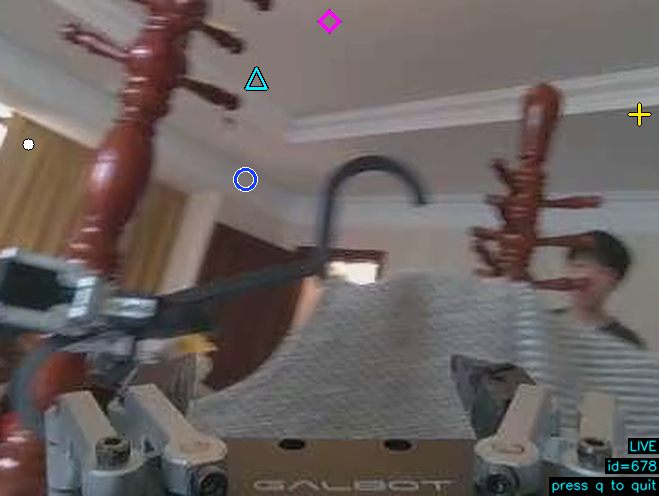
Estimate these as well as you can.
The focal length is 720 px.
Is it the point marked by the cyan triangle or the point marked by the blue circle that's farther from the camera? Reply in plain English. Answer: The point marked by the blue circle, it's more distant.
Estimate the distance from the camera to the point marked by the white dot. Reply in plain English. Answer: About 5.07 metres from the camera.
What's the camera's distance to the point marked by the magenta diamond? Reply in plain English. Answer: Somewhere near 3.26 metres.
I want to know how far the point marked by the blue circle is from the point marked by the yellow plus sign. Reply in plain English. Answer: About 3.12 metres, straight-line.
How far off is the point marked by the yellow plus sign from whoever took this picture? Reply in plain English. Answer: Its depth is about 3.11 metres.
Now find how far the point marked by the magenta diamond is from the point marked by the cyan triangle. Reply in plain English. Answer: 0.93 metres or so.
